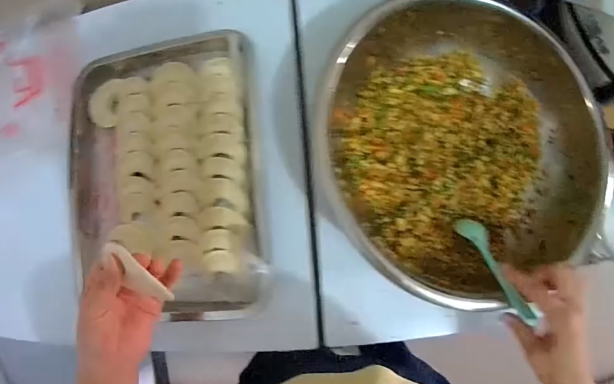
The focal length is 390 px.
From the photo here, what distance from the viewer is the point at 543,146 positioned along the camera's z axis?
1.480ft

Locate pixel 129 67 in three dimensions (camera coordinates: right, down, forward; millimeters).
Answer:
(-239, -173, 471)

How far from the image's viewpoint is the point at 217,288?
459mm

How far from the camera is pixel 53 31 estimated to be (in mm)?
496

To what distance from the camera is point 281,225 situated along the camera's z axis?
48.7 centimetres

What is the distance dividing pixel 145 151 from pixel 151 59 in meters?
0.125

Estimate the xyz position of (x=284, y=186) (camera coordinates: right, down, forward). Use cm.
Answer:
(-2.8, -0.6, 48.4)

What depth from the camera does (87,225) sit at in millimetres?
471

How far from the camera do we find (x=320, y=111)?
0.376 m

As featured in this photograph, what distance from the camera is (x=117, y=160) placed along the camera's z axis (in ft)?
1.566

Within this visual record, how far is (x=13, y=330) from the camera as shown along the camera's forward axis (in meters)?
0.505

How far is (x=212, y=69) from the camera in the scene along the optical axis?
477mm

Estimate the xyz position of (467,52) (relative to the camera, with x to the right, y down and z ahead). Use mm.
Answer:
(218, -191, 474)
